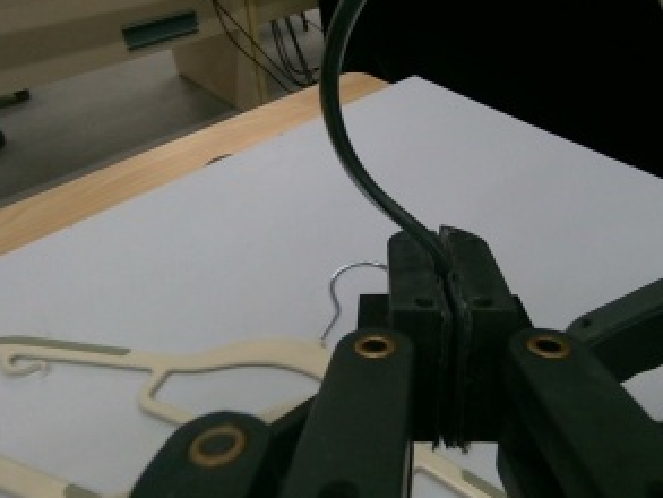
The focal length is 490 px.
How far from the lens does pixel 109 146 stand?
5.482 ft

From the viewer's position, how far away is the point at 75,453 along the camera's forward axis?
0.26 meters

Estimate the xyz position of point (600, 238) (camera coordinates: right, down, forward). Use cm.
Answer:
(20.5, -0.8, 35.4)

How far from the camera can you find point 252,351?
30.1 centimetres

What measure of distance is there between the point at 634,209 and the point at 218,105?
5.520 feet

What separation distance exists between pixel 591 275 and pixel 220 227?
0.28 m

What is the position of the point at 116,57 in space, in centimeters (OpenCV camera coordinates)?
(-57.5, -51.7, 137.6)

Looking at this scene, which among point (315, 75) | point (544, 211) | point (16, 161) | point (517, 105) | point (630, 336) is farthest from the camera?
point (315, 75)

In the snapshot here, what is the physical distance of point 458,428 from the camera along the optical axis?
8.5 centimetres

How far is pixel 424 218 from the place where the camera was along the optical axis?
0.38m

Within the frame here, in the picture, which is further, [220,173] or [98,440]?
[220,173]

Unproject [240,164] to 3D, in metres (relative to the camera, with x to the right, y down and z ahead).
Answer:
(-0.080, -0.077, 0.452)

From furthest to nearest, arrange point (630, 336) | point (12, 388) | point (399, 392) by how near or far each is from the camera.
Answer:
point (12, 388)
point (630, 336)
point (399, 392)

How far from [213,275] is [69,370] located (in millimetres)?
101

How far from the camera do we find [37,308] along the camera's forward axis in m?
0.34

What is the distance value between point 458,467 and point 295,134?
34.5cm

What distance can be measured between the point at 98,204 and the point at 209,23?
1.22 m

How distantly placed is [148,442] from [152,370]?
4.4 centimetres

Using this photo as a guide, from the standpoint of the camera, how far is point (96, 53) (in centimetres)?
133.6

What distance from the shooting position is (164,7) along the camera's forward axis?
1381 mm

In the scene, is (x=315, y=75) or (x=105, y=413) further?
(x=315, y=75)

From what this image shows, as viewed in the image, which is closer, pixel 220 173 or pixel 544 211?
pixel 544 211

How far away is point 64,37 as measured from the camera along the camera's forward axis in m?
1.28
